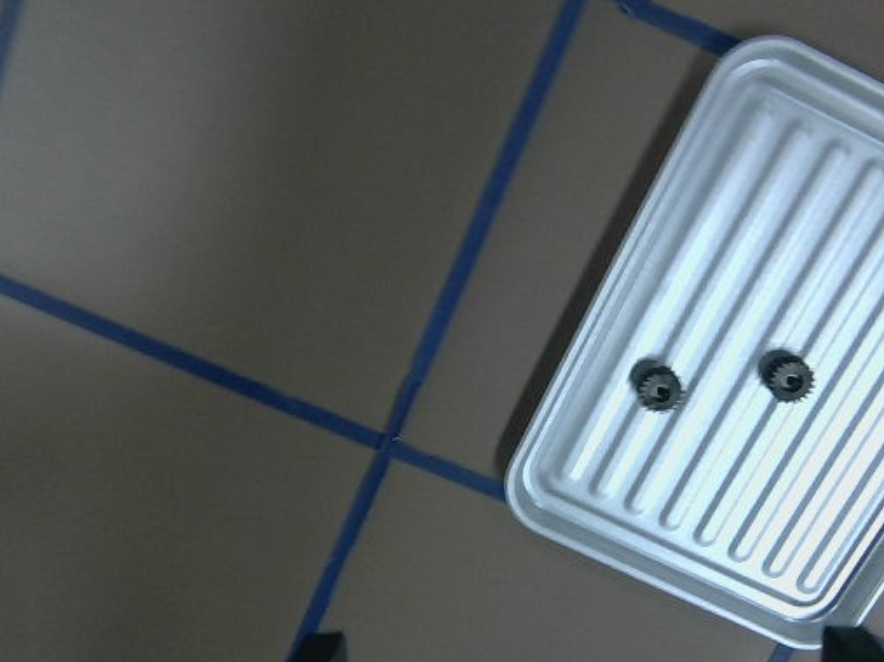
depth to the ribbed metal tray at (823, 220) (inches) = 14.9
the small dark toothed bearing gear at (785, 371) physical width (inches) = 0.8
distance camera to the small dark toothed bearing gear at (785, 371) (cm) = 38.7
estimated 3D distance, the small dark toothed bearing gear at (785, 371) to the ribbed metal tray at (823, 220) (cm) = 7.3
